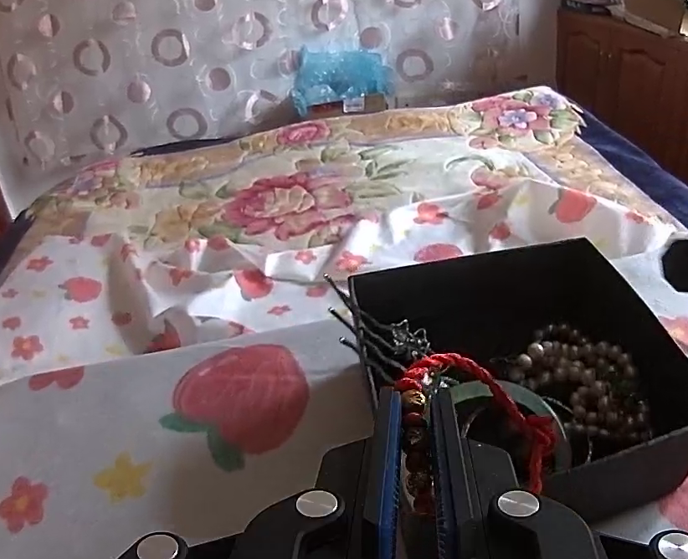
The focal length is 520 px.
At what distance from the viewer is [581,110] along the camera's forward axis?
1.24 meters

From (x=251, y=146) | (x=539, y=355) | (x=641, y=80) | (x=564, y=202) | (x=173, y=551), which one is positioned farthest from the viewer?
(x=641, y=80)

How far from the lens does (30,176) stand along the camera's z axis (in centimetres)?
190.4

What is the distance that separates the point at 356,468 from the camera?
94 mm

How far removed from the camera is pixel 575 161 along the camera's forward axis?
1079 mm

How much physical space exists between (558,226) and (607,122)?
137.2 cm

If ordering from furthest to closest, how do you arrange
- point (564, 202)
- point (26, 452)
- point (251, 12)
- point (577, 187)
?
point (251, 12) > point (577, 187) > point (564, 202) > point (26, 452)

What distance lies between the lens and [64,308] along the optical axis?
764 mm

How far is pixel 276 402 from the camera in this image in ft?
0.87

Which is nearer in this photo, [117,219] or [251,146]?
[117,219]

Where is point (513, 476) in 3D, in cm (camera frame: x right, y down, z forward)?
(3.1, 3.7, 8.7)

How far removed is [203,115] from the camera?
194.9cm

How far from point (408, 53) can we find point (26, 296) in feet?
5.59

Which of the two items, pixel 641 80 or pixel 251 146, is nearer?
pixel 251 146

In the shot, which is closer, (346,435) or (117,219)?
(346,435)

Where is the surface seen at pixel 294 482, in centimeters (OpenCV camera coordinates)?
(-2.5, 9.3, 22.4)

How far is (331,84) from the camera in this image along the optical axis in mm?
1911

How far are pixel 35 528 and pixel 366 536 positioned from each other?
0.23 metres

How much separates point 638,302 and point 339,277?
0.61m

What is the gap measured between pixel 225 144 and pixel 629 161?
1.03 meters

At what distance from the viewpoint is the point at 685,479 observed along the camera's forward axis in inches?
6.95

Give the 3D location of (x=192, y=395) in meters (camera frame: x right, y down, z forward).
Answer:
(-0.086, 0.064, 0.276)

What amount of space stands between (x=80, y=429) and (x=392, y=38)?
6.510 ft
